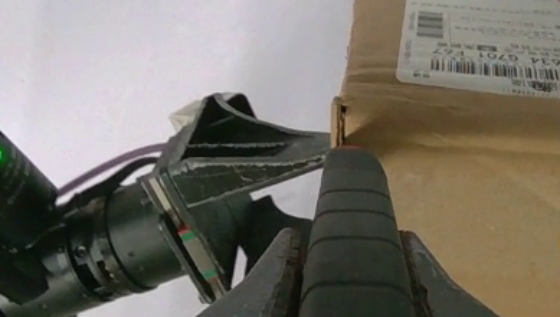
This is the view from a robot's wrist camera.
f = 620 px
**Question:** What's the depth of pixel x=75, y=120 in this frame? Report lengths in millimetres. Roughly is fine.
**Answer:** About 795 mm.

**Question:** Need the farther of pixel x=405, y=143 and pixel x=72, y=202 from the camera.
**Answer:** Pixel x=72, y=202, I'd say.

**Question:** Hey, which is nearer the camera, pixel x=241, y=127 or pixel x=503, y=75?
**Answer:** Pixel x=503, y=75 sits closer.

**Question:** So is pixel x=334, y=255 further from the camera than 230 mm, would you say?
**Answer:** No

